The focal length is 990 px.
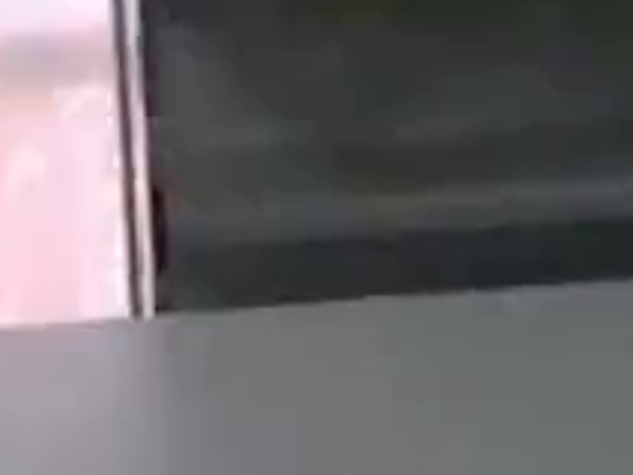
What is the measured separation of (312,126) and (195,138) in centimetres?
18.2

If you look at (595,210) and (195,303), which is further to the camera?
(195,303)

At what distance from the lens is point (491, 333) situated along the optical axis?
0.619 m

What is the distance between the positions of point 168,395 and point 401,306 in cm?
19.7

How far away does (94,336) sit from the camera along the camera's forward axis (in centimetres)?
60.8

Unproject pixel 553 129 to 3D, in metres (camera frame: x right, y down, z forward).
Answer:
(0.351, -0.165, 1.640)

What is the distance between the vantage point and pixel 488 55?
1.621m

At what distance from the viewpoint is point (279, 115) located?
5.128 ft

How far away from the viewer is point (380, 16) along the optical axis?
1.566 meters

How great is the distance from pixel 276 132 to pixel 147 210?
53.1 centimetres

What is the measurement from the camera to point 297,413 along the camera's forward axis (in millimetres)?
506

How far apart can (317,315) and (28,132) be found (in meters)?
1.197

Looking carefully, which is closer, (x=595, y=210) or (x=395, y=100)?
(x=595, y=210)

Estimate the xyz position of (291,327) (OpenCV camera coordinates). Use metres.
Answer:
(-0.018, 0.056, 0.624)

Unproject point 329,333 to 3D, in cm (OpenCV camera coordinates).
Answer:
(0.6, 5.8, 61.4)

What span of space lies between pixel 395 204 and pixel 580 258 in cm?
56.0

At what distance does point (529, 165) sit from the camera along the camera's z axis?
55.18 inches

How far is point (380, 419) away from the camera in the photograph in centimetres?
50.1

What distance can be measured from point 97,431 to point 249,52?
1.117 metres

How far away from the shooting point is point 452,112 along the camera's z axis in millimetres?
1627
